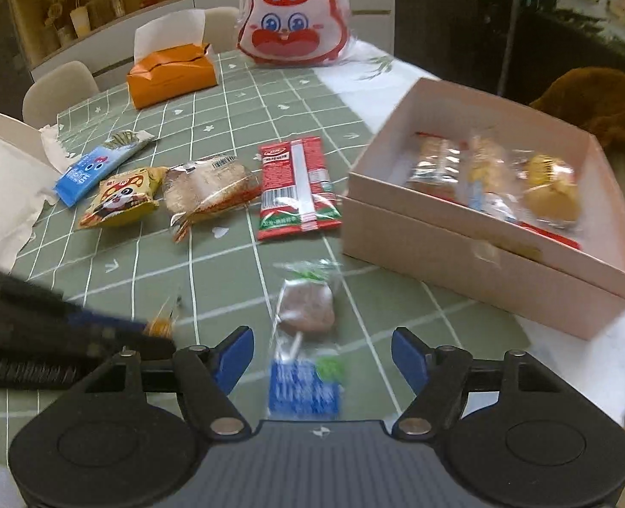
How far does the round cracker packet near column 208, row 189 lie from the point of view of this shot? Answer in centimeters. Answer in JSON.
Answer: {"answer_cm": 25.4}
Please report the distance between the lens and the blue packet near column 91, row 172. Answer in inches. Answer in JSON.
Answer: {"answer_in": 12.5}
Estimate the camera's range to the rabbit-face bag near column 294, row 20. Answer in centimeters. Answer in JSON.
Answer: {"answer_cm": 43.9}
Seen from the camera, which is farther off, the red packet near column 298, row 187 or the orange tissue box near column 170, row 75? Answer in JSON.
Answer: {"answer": "orange tissue box"}
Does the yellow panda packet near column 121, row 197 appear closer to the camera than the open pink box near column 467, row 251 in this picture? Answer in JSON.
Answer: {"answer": false}
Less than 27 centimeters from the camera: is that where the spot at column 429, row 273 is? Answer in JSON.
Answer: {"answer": true}
